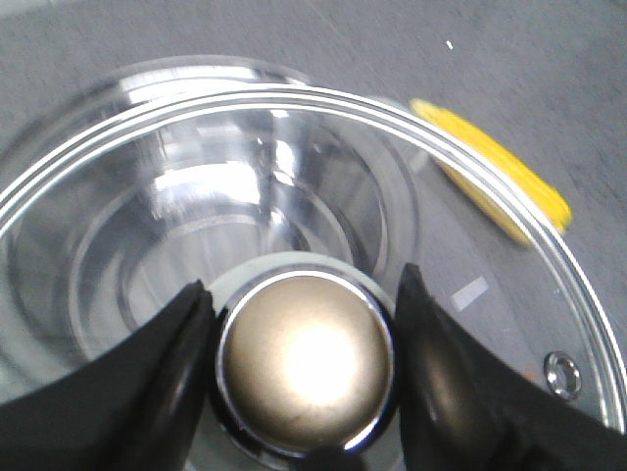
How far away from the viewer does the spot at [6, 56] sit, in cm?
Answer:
Its depth is about 50.8 cm.
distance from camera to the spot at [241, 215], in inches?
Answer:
About 14.0 in.
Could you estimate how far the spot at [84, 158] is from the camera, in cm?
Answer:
It's 17.9 cm away.
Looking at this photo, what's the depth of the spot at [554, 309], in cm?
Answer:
39.1 cm, roughly.
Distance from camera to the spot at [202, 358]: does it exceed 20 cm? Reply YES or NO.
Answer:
NO
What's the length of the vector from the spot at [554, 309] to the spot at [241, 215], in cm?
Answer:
It's about 26.2 cm.
